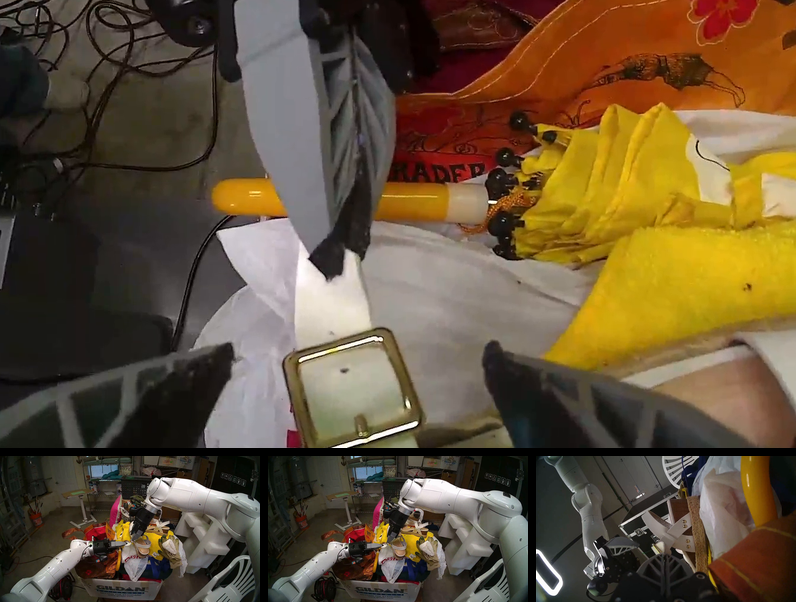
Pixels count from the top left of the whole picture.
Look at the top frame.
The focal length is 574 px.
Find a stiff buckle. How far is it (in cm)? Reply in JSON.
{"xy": [352, 393], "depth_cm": 13.1}
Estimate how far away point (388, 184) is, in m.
0.26
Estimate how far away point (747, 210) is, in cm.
24.2
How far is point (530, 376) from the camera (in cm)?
9.6
